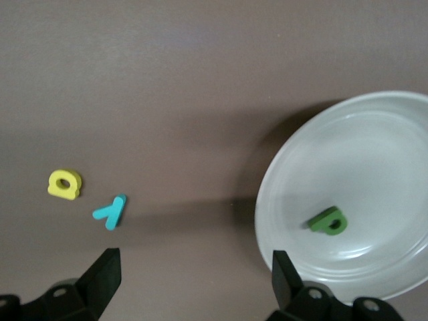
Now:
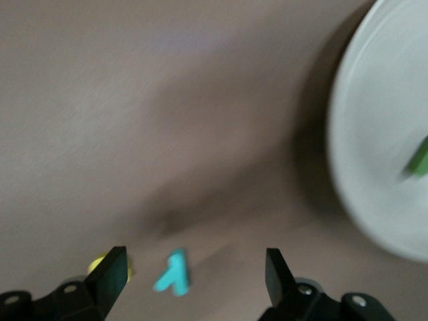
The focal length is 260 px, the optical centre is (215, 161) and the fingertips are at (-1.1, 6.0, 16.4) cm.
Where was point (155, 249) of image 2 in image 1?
[107, 186]
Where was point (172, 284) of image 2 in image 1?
[106, 217]
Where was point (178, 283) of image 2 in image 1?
[110, 219]
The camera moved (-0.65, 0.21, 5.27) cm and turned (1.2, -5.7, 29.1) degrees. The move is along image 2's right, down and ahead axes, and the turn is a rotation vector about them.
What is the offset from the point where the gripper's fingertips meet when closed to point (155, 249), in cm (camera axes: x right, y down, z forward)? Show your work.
Same point in image 1: (107, 186)
Lens distortion: small
Without the rotation = (107, 186) rotated by (-1.2, 5.7, -29.1) degrees = (161, 232)
Shift in y = 232 − 249 = -17 px
Pixels from centre = 232 − 161 = 71 px
Depth = (focal length × move down − pixels from centre × move ahead) ÷ shift = (260 × 0.21 − 71 × 5.27) ÷ (-17) = (54.6 − 374.17) ÷ (-17) = -319.57 ÷ (-17) = 18.8 cm
Right of the camera = (x − centre x) × depth ÷ focal length = (155 − 215) × 18.8 ÷ 260 = -4.3 cm
Down from the camera = (y − centre y) × depth ÷ focal length = (249 − 161) × 18.8 ÷ 260 = 6.4 cm
From the fingertips = (right, down, depth) − fingertips = (-4.3, 6.4, 18.8) − (-1.1, 6.0, 16.4) = (-3.2, 0.4, 2.4) cm
Between the fingers? no
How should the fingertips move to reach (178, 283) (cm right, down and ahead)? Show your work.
Same point in image 1: (110, 219)
Lens distortion: small
Without the rotation = (110, 219) rotated by (-1.2, 5.7, -29.1) degrees = (179, 259)
Shift in y = 259 − 283 = -24 px
Pixels from centre = 259 − 161 = 98 px
Depth = (focal length × move down − pixels from centre × move ahead) ÷ shift = (260 × 0.21 − 98 × 5.27) ÷ (-24) = (54.6 − 516.46) ÷ (-24) = -461.86 ÷ (-24) = 19.2 cm
Right of the camera = (x − centre x) × depth ÷ focal length = (178 − 215) × 19.2 ÷ 260 = -2.7 cm
Down from the camera = (y − centre y) × depth ÷ focal length = (283 − 161) × 19.2 ÷ 260 = 9.0 cm
From the fingertips = (right, down, depth) − fingertips = (-2.7, 9.0, 19.2) − (-1.1, 6.0, 16.4) = (-1.6, 3.0, 2.8) cm
Between the fingers? no
